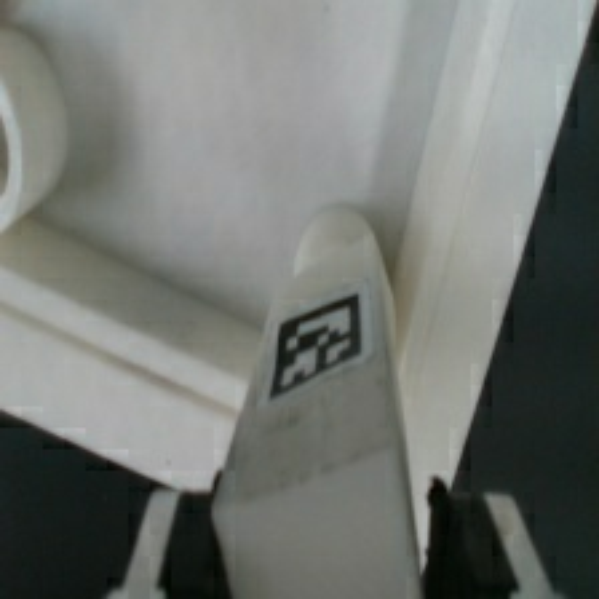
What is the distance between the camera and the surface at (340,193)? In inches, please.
Depth: 5.8 inches.
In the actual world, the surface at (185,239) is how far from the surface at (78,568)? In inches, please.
The distance is about 4.0 inches.
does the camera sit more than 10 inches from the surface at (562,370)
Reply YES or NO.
NO
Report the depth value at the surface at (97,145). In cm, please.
14.3 centimetres.
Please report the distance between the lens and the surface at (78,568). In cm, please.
Roughly 18.5 centimetres from the viewpoint.
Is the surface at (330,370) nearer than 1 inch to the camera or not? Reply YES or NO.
NO
